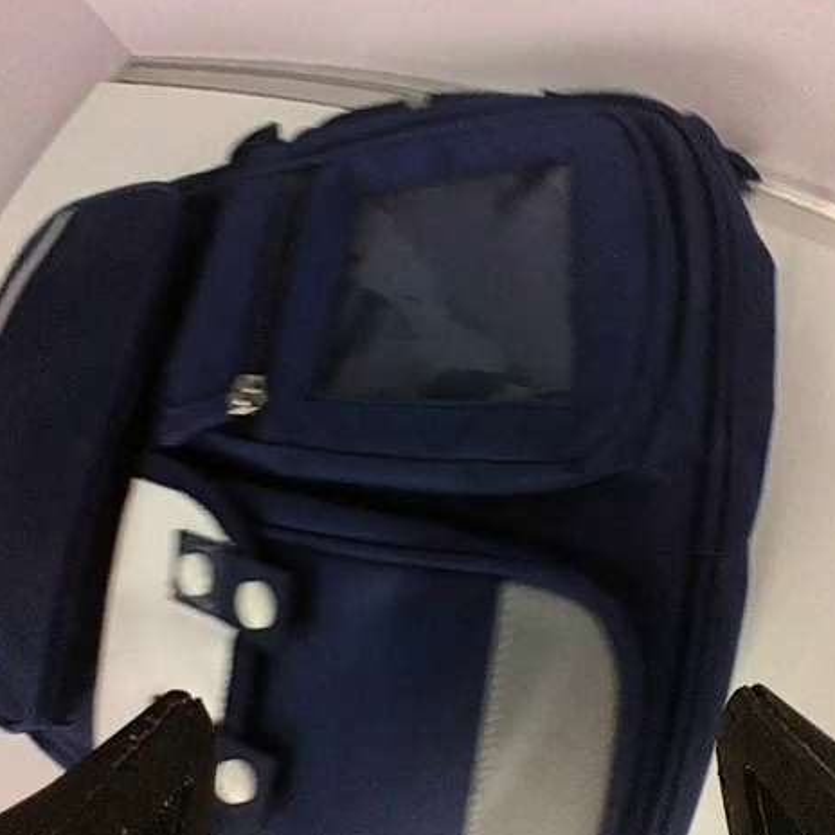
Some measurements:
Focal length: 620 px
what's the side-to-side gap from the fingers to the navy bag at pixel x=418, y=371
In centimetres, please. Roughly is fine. Left: 2cm
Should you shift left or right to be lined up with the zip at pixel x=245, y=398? Left
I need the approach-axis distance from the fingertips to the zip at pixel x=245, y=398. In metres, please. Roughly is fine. 0.12m
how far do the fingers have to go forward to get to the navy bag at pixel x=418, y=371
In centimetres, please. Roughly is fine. 11cm
